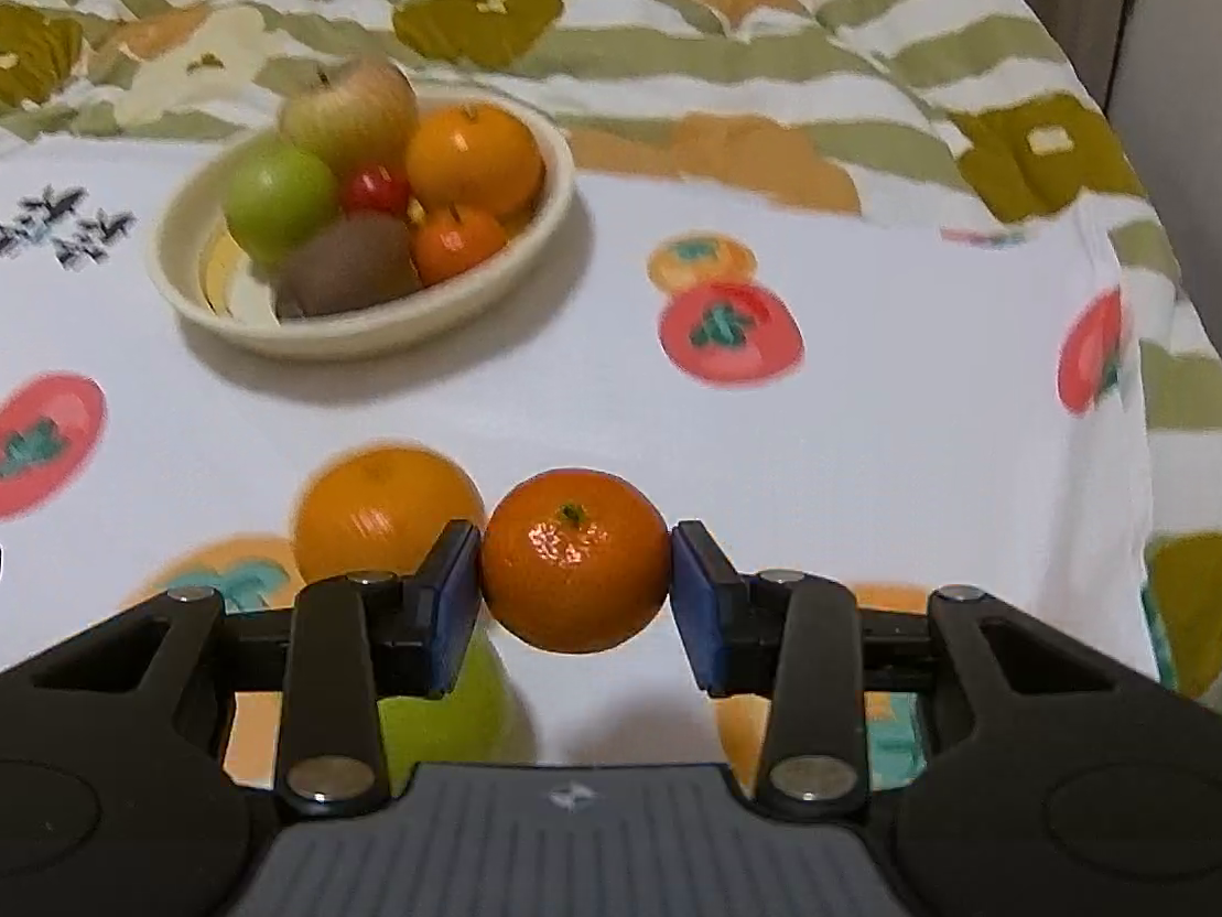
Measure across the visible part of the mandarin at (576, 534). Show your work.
Real size: about 3.2 cm
Opposite edges: (576, 468), (576, 654)
Size in pixels = 654 - 468 = 186 px
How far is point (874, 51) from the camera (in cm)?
93.6
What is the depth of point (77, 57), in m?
1.08
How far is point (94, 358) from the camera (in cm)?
33.7
